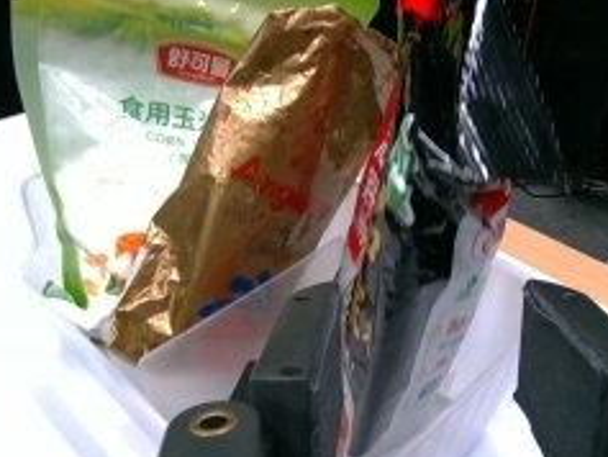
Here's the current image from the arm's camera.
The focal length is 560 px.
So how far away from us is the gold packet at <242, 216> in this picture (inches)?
9.0
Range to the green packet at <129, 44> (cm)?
25.6
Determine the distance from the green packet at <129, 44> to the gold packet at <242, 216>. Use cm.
10.6
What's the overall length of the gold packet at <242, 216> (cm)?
14.4
